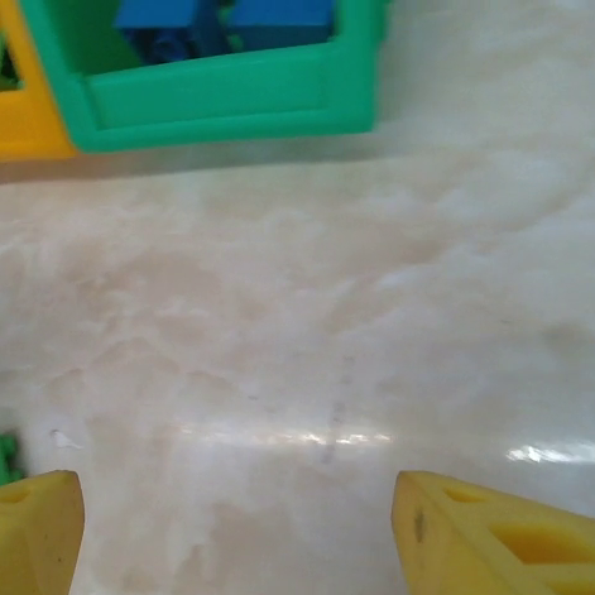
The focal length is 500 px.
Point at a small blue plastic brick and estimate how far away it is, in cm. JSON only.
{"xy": [166, 30], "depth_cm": 18.2}
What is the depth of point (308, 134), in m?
0.175
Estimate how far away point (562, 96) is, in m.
0.171
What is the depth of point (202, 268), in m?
0.207
